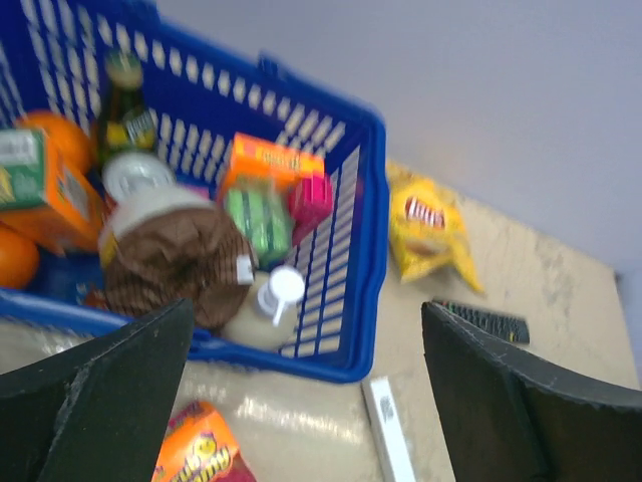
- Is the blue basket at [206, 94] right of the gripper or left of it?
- left
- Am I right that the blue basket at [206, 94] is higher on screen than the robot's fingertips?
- yes
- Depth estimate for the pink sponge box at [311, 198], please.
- 390 millimetres
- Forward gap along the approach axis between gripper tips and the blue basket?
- 309 millimetres
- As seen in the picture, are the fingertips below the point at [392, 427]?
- no
